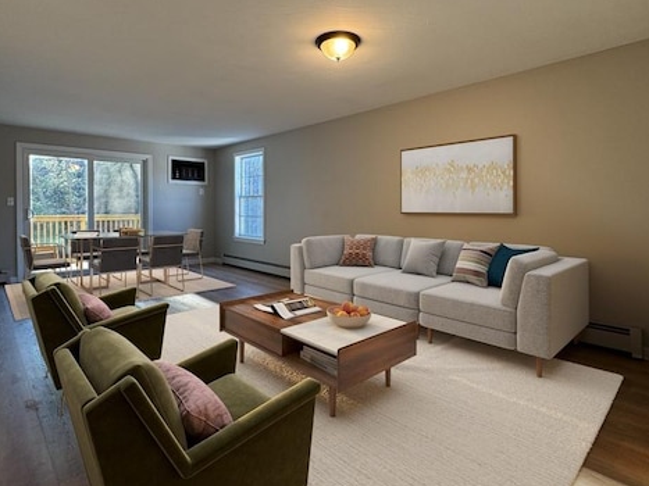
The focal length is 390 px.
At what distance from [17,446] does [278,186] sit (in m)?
5.27

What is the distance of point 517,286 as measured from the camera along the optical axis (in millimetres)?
2876

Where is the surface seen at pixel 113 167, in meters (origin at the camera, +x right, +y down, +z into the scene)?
(-3.94, -1.42, 7.31)

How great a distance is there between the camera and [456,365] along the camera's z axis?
298cm

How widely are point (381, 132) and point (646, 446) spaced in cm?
404

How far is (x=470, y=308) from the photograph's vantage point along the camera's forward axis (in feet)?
10.1

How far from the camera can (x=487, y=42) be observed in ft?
10.2

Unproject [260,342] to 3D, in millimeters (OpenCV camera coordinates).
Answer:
(-445, 692, 2750)

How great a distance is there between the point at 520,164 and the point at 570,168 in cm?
44

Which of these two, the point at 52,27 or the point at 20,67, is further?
the point at 20,67

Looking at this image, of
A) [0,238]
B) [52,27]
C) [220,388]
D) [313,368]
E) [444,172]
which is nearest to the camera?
[220,388]

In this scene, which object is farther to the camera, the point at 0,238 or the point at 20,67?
the point at 0,238

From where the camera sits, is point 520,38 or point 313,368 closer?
point 313,368

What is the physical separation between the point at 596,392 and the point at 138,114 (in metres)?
5.91

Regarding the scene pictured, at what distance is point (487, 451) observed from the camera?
1964 mm

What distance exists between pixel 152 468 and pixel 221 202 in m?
7.71

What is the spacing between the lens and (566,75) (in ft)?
11.4

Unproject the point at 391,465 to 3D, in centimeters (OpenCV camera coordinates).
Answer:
(31, 105, 186)

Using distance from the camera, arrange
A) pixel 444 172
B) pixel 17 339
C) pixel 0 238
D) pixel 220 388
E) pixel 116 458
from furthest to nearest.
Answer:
pixel 0 238 → pixel 444 172 → pixel 17 339 → pixel 220 388 → pixel 116 458

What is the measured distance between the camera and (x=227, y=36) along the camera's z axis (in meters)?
3.02

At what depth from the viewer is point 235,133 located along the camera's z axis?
683cm

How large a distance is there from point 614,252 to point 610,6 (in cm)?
189

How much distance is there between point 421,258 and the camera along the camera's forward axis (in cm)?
408
